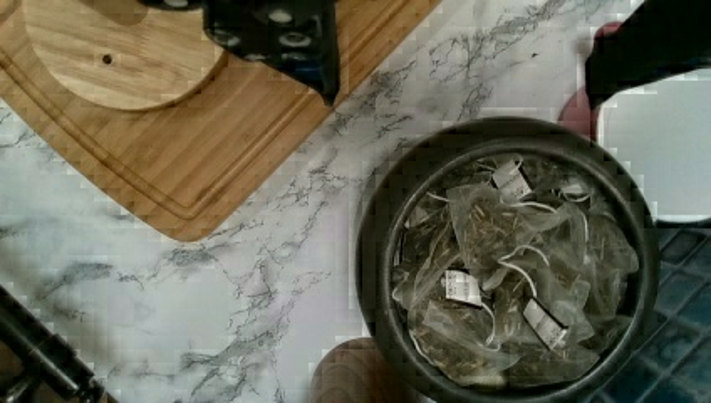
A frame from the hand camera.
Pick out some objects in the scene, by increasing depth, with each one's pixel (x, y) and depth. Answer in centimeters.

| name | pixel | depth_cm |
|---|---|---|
| tea bag | [559, 298] | 22.2 |
| tea bag | [537, 220] | 24.9 |
| tea bag | [455, 334] | 25.0 |
| tea bag | [510, 326] | 25.0 |
| tea bag | [485, 229] | 25.2 |
| tea bag | [567, 242] | 25.2 |
| tea bag | [443, 249] | 25.4 |
| tea bag | [581, 289] | 25.4 |
| tea bag | [614, 259] | 25.6 |
| tea bag | [403, 276] | 25.9 |
| tea bag | [418, 239] | 26.1 |
| tea bag | [597, 205] | 26.2 |
| tea bag | [540, 365] | 26.3 |
| tea bag | [472, 173] | 26.5 |
| tea bag | [545, 175] | 26.5 |
| tea bag | [607, 333] | 26.5 |
| dark round pot | [404, 183] | 26.5 |
| brown round object | [124, 56] | 35.0 |
| brown round object | [354, 371] | 35.2 |
| wooden cutting board | [181, 168] | 38.0 |

